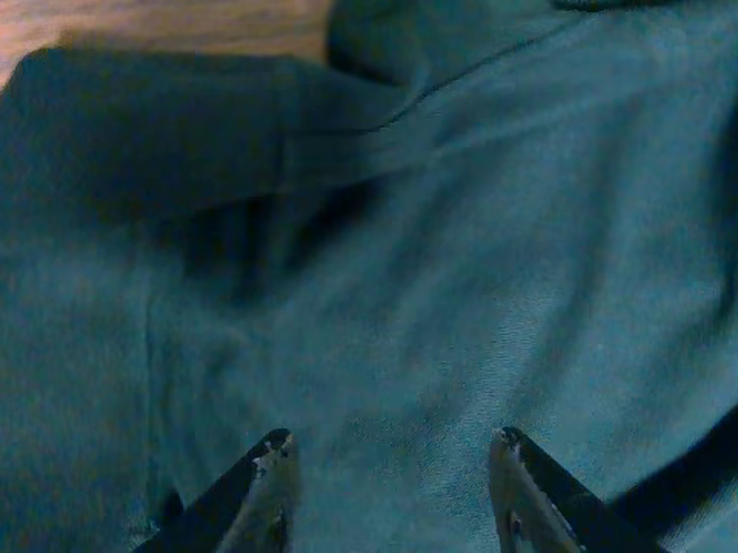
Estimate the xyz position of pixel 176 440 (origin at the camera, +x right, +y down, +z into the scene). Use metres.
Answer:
(-0.062, 0.053, 0.164)

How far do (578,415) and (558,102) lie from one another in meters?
0.110

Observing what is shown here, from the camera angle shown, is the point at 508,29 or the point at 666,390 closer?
the point at 508,29

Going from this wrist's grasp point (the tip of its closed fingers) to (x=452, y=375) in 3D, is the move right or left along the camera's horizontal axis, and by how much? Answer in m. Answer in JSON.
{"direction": "right", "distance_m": 0.025}

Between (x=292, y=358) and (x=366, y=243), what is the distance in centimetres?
4.4

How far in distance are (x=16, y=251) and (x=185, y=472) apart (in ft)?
0.277

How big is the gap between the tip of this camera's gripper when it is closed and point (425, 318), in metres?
0.076

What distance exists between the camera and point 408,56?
0.151 metres

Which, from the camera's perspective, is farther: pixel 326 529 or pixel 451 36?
pixel 326 529

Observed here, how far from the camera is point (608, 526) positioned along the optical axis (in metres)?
0.060

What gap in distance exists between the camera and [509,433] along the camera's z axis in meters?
0.090

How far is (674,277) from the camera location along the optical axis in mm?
173

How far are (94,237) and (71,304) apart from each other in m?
0.022

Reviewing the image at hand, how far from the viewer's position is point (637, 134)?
0.539 feet

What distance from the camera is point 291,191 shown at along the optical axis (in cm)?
15.7

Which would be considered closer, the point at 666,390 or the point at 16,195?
the point at 16,195

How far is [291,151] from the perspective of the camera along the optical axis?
6.04 inches

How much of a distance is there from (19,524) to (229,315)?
0.091m

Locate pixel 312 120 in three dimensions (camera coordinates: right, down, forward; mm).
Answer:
(-17, -47, 152)

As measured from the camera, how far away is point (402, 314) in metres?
0.166

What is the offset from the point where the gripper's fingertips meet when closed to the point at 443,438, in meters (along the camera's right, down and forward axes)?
(0.022, 0.023, 0.079)

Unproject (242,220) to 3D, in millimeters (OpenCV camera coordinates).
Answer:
(-39, -17, 157)

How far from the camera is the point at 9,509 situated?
0.518 feet

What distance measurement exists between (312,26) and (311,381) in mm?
110

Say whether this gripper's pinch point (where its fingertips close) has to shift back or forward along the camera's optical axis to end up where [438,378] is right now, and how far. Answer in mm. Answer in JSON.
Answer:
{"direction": "forward", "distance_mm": 76}
